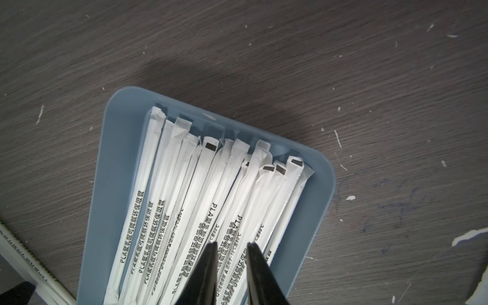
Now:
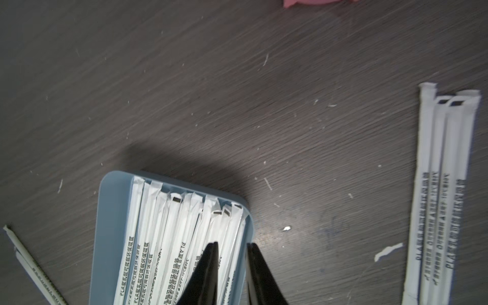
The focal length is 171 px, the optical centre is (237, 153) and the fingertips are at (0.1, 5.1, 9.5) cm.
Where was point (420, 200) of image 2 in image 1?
out of view
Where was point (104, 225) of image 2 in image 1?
[107, 167]
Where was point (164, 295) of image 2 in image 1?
[180, 266]
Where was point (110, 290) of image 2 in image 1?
[109, 256]
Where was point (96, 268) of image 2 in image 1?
[92, 226]
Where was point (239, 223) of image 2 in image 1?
[294, 184]
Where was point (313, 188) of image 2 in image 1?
[397, 150]
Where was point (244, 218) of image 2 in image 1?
[306, 179]
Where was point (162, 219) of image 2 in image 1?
[187, 172]
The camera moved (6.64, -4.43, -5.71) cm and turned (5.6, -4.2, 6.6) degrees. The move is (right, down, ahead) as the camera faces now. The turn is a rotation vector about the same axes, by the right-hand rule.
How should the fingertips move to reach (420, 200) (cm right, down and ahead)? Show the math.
Same point in image 1: out of view, so can't triangulate
Depth by eye ~ 18.0 cm
Right of the camera ~ 19.4 cm
Down from the camera ~ 4.6 cm
Offset = (right, down, depth) - fingertips = (19.4, 4.6, 18.0) - (0.1, 5.1, 9.5) = (19.3, -0.5, 8.5) cm
Would closing now pinch that exact spot? no
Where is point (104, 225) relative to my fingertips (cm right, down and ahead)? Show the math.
Same point in image 1: (107, 167)
Lens distortion: small, but non-square pixels can throw off triangulation
Depth by eye ~ 20.8 cm
Right of the camera ~ -16.2 cm
Down from the camera ~ 8.2 cm
Offset = (right, down, depth) - fingertips = (-16.2, 8.2, 20.8) - (0.1, 5.1, 9.5) = (-16.3, 3.1, 11.3) cm
Would closing now pinch that exact spot? no
